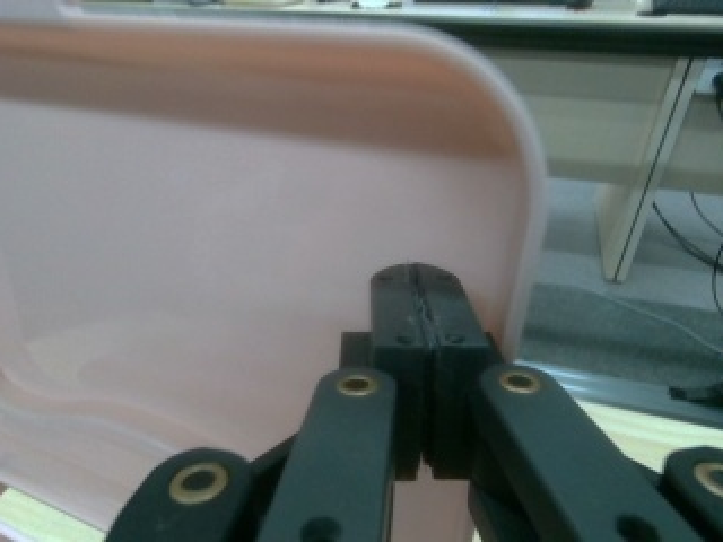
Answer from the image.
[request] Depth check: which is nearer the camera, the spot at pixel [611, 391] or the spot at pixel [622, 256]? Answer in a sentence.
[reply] That would be the spot at pixel [611, 391].
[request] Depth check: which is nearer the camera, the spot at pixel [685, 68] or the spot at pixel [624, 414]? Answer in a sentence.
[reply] That would be the spot at pixel [624, 414].
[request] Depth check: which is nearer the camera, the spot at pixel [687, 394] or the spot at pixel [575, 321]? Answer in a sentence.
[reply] That would be the spot at pixel [687, 394].
